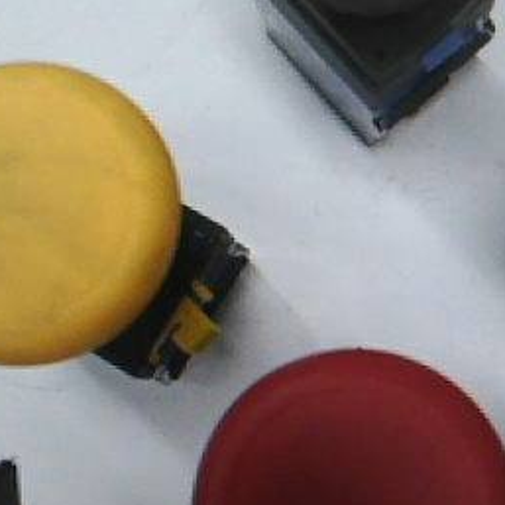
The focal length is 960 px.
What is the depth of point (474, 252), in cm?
19.1
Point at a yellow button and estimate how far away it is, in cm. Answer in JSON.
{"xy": [26, 213], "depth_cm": 11.7}
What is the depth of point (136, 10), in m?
0.199
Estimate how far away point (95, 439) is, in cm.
18.9
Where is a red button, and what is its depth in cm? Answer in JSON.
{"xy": [356, 490], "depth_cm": 11.2}
